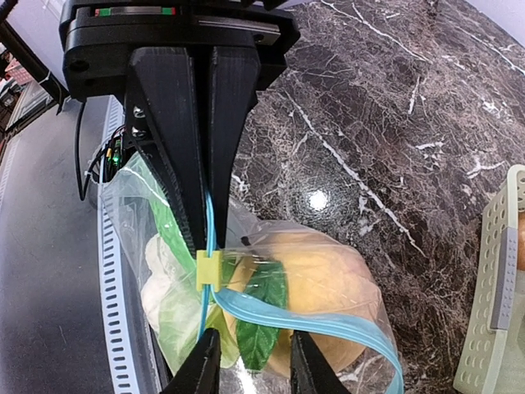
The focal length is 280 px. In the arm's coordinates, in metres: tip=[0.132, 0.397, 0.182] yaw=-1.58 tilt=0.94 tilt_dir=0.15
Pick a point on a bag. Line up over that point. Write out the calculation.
Bag: at (290, 278)
Going straight down, the gripper lands at: (255, 340)
Error right in the image ≈ 0.013 m
Error up in the image ≈ 0.023 m
Image right, in the arm's axes = (cos(yaw), sin(yaw)) = (cos(-1.58), sin(-1.58)) = (-0.009, -1.000)
Image up, in the arm's axes = (-sin(yaw), cos(yaw)) = (1.000, -0.009)
Move = error right * image right + error up * image up = 0.013 * (-0.009, -1.000) + 0.023 * (1.000, -0.009) = (0.023, -0.013) m
Target = tip + move = (0.132, 0.397) + (0.023, -0.013) = (0.155, 0.384) m
Length of the move = sqrt(0.023^2 + (-0.013)^2) = 0.026 m
Lined up before the move (within 0.02 m)? 0.026 >= 0.02, so no
